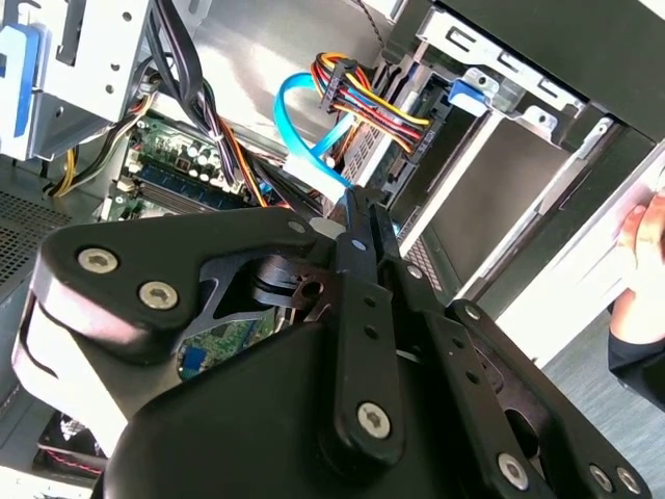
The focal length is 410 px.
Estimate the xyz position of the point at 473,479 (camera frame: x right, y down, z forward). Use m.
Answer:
(0.022, 0.037, 0.064)

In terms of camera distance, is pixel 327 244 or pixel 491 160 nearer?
pixel 327 244

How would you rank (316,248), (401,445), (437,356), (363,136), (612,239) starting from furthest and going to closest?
(612,239) → (363,136) → (316,248) → (437,356) → (401,445)

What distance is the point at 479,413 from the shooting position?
0.074 meters

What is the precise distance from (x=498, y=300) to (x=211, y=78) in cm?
26.6

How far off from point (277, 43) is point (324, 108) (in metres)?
0.156

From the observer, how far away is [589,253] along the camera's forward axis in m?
0.423

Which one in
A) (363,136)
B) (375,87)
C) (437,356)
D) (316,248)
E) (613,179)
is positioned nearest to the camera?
(437,356)

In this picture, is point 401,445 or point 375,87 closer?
point 401,445

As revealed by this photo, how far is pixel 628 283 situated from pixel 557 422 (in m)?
0.435

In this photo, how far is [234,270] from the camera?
9.6 centimetres

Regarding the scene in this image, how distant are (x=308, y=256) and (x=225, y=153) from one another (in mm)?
194

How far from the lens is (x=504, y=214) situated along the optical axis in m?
0.254

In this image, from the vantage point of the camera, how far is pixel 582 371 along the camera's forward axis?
69.77 inches

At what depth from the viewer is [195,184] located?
34.1 centimetres

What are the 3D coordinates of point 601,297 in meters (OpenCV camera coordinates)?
(0.301, 0.057, 0.454)

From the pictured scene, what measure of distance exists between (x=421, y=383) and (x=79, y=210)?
34.7cm

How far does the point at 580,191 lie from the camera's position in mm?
192

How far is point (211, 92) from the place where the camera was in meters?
0.266

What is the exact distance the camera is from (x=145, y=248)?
0.260 feet

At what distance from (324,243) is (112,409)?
70mm

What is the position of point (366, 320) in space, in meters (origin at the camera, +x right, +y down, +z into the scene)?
(0.007, 0.015, 0.086)

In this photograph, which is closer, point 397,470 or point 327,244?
point 397,470
